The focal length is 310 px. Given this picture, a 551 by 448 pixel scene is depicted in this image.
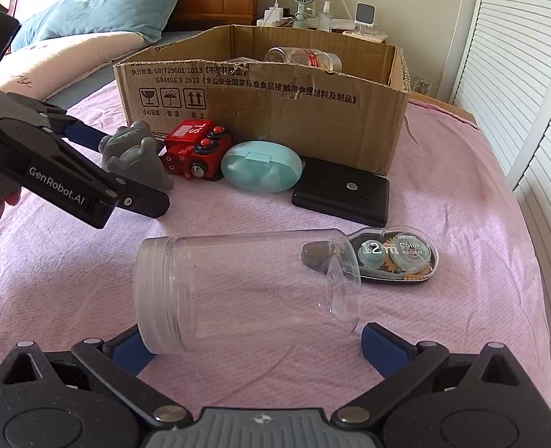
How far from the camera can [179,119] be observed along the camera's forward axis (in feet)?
0.836

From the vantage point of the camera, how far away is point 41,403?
44mm

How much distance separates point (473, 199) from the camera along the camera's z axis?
9.32 inches

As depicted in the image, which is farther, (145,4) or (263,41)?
(145,4)

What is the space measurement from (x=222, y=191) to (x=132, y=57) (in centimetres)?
17.2

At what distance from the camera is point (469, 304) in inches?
6.39

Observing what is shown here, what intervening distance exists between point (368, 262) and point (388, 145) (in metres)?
0.095

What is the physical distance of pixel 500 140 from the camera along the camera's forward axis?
648 millimetres

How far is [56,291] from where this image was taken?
0.154m

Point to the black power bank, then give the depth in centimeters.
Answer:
(342,195), 21.4 centimeters

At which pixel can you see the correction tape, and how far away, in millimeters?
[398, 256], 176 millimeters

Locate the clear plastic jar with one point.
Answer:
(248, 287)

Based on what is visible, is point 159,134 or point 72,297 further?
point 159,134

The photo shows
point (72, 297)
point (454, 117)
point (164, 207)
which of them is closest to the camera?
point (72, 297)

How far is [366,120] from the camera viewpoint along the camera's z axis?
207 mm

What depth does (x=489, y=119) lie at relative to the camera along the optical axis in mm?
734

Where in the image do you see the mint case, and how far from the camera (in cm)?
[260, 166], 21.4 cm

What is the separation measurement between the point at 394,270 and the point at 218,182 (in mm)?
139

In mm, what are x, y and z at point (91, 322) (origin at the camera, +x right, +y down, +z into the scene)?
(-101, 52, 143)

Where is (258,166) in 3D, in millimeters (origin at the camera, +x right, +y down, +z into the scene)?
(-12, -40, 214)

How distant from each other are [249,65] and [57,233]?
186mm
